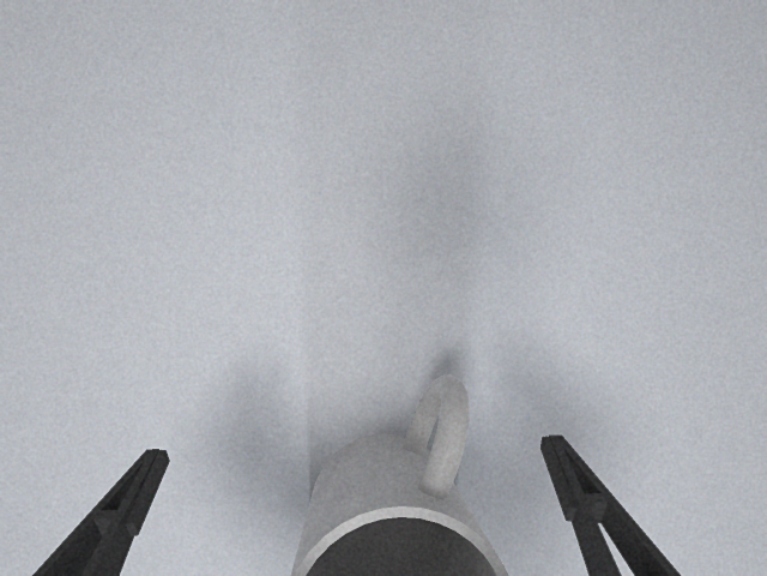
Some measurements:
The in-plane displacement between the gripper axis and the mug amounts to 0.5 inches right and 1.3 inches down.
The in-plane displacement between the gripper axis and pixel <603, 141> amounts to 4.8 inches right and 1.4 inches up.
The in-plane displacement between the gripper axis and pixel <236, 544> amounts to 2.3 inches left and 4.7 inches down.
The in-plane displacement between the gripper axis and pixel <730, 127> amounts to 7.4 inches right and 1.6 inches up.
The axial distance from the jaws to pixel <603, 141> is 6.5 inches.
